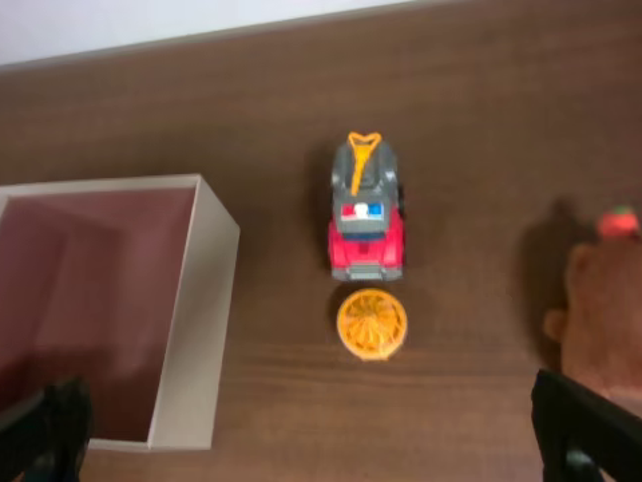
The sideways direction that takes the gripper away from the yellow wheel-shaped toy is left.
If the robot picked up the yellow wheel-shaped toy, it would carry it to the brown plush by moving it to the right in the frame.
